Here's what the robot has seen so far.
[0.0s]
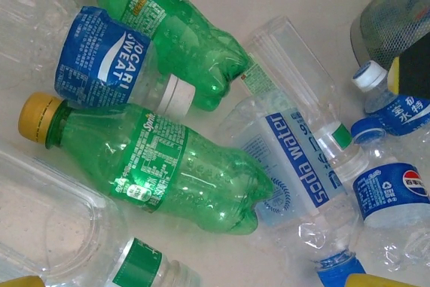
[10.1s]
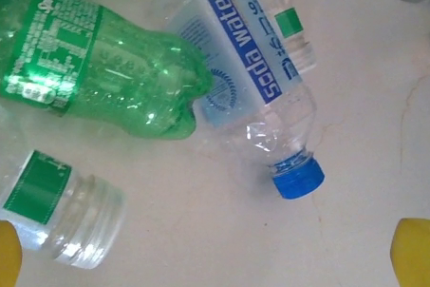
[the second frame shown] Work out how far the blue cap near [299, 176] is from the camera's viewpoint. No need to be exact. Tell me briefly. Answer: Its depth is about 24 centimeters.
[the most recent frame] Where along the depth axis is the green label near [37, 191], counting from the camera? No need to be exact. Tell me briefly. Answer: Maybe 15 centimeters.
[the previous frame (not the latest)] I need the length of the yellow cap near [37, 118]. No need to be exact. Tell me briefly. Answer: I make the yellow cap near [37, 118] about 3 centimeters.
